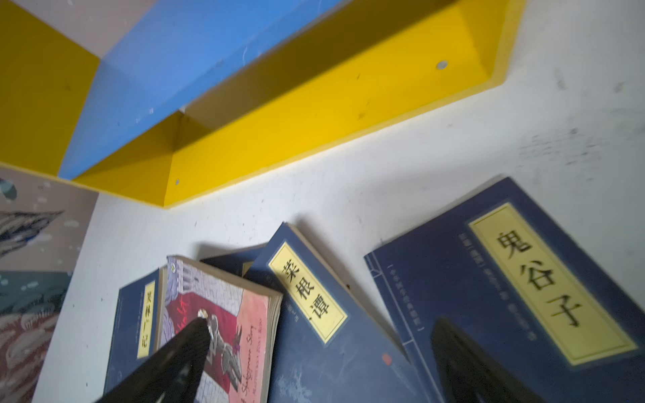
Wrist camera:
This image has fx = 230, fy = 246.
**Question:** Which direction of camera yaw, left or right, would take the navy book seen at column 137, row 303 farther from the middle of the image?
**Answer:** right

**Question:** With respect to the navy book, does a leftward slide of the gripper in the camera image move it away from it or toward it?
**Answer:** toward it

